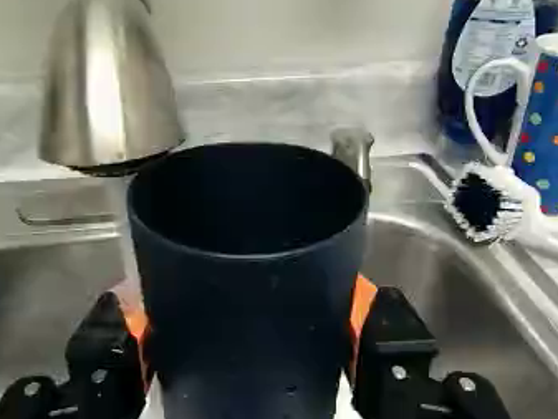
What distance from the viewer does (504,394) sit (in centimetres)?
30.4

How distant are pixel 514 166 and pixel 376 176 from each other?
0.407 feet

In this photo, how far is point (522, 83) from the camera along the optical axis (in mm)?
348

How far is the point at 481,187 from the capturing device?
0.337 m

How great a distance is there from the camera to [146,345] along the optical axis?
0.142 m

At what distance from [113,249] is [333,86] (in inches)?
11.17

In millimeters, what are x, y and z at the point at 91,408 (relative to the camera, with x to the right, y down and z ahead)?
(-53, 57, 109)

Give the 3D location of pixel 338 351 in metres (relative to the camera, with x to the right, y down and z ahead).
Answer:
(0.019, 0.045, 0.128)

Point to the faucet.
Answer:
(110, 85)

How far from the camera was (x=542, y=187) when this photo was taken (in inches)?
14.35

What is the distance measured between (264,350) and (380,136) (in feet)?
1.323

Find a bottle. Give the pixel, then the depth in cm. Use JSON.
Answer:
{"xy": [505, 38], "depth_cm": 37.1}

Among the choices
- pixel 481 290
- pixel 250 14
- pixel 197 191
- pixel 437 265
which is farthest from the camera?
pixel 250 14

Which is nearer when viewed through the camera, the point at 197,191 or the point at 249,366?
the point at 249,366

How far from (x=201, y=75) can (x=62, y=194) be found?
19.1cm

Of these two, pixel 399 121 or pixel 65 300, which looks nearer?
pixel 65 300

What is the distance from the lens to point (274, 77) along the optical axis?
1.385 feet

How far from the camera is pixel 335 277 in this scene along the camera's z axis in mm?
107

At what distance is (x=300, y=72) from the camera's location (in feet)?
1.408

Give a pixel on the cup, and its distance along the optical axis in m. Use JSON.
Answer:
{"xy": [239, 351], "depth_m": 0.109}
